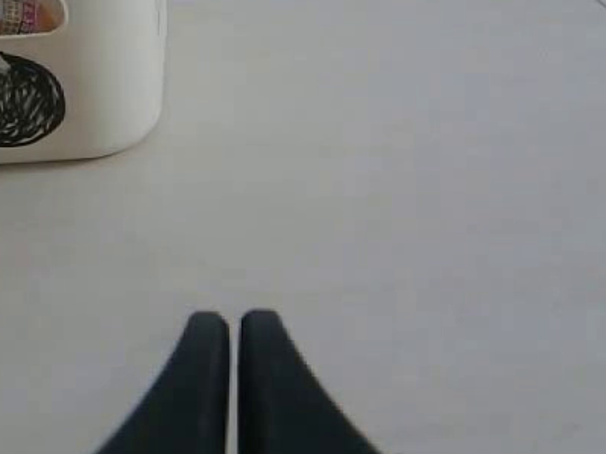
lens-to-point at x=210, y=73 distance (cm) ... 54.7
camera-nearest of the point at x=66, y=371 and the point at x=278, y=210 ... point at x=66, y=371
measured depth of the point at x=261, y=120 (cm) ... 49.7
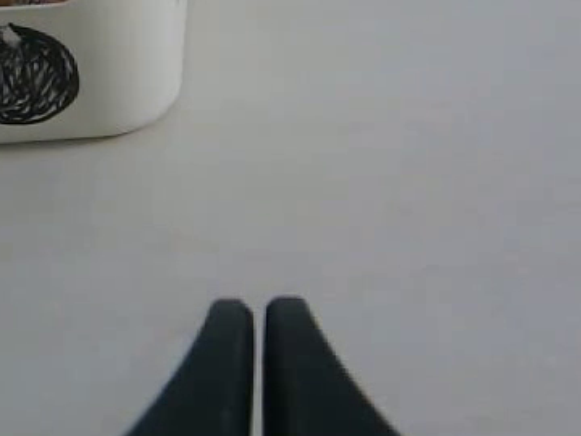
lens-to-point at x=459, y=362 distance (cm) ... 33.6
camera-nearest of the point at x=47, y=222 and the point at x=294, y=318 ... point at x=294, y=318
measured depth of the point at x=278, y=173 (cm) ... 43.5
